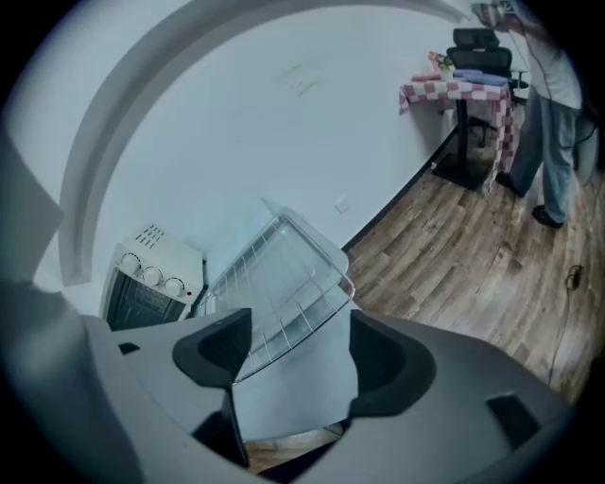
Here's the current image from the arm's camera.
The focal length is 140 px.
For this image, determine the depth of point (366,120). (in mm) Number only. 546
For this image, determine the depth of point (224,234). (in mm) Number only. 562
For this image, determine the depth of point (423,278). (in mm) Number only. 800
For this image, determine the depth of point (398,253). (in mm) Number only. 935
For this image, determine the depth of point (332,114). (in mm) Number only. 490
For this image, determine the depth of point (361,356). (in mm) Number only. 64
